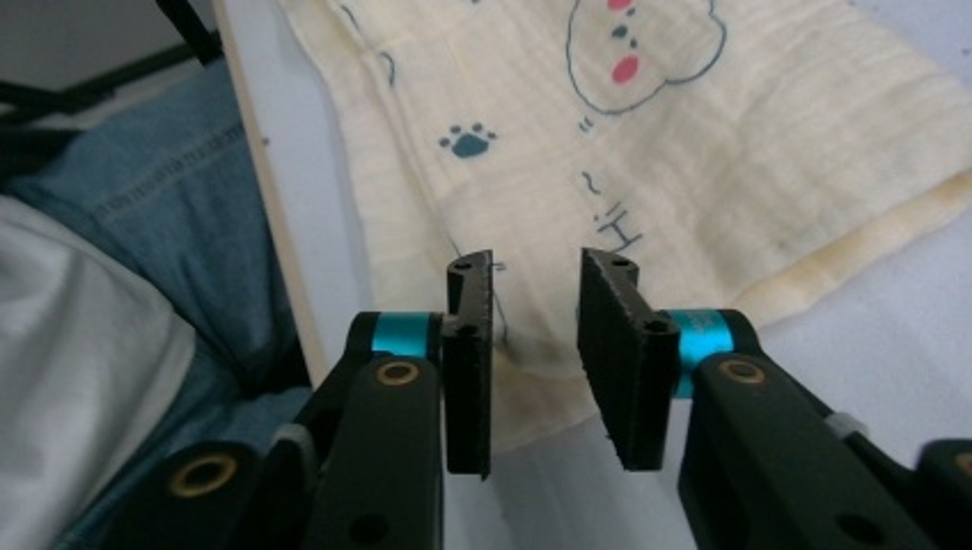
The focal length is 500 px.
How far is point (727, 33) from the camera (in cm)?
15.8
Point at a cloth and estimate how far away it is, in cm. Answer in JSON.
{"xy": [709, 173], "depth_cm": 13.6}
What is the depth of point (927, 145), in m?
0.13
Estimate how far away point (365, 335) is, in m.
0.08
